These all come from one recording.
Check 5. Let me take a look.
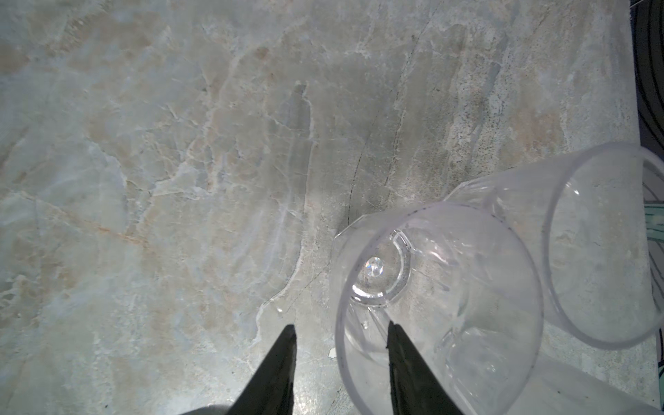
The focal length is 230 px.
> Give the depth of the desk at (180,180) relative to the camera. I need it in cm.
14.8
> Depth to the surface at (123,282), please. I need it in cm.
14.2
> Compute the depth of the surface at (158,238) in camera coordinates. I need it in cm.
14.6
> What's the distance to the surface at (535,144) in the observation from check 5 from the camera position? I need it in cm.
20.0
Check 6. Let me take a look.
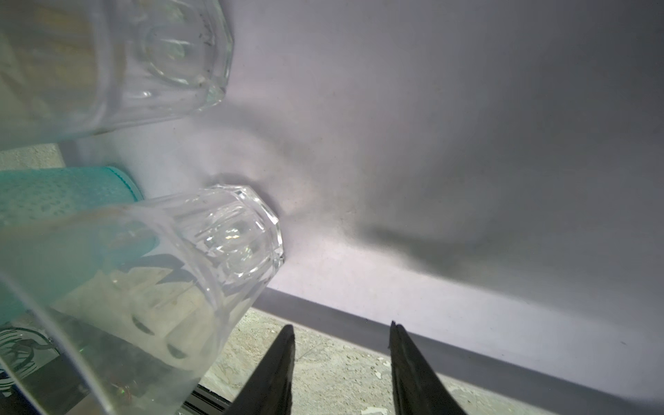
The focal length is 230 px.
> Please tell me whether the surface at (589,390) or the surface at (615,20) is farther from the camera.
surface at (589,390)
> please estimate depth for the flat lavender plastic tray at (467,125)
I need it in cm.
8.9
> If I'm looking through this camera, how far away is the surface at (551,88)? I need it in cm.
7.8
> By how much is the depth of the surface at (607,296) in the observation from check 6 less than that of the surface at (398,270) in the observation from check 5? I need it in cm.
8.5
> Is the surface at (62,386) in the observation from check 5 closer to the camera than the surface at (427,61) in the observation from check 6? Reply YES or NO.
NO
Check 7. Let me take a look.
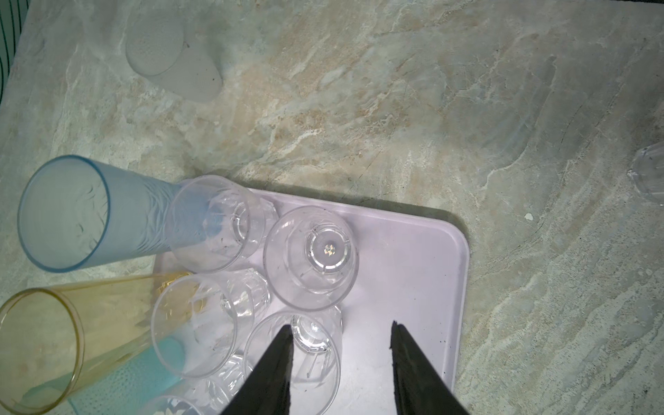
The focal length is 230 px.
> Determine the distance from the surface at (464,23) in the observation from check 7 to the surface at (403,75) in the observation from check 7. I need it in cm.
9.5
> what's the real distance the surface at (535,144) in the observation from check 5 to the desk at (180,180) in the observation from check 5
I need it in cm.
27.6
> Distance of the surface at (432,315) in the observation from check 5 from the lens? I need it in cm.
18.1
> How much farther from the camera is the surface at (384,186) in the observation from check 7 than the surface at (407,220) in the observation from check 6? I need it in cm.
17.7
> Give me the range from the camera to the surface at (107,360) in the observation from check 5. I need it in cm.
14.1
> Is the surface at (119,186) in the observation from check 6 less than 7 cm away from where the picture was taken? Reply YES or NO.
NO
